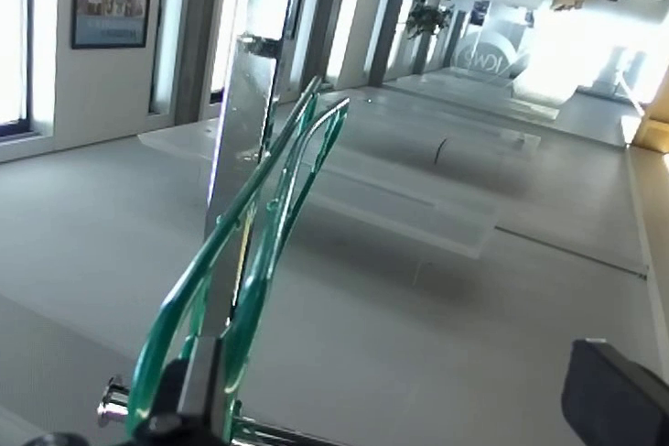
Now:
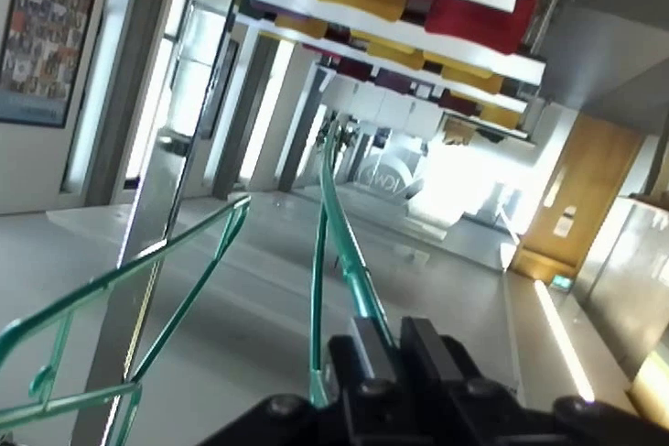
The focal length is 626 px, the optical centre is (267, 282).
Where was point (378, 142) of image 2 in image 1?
[476, 18]
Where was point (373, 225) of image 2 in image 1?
[474, 111]
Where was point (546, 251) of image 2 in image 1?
out of view
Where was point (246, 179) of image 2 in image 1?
[334, 77]
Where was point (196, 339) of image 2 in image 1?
[296, 247]
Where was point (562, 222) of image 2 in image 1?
out of view
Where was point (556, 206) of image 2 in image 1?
out of view
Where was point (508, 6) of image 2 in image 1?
out of view
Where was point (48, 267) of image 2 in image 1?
[146, 191]
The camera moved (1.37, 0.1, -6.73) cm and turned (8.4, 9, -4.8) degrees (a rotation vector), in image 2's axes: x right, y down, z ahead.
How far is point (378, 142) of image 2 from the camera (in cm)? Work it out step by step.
In image 1: (476, 18)
Lens distortion: small
Without the rotation = (476, 18) rotated by (-8.4, -9, 4.8) degrees = (380, 141)
Parallax in x = 380 - 378 = 2 px, too small to triangulate
Depth by eye ≈ 814.0 cm
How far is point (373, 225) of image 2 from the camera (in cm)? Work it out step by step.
In image 1: (474, 111)
Lens distortion: small
Without the rotation = (474, 111) rotated by (-8.4, -9, 4.8) degrees = (374, 224)
Parallax in x = 374 - 373 = 1 px, too small to triangulate
Depth by eye ≈ 858.4 cm
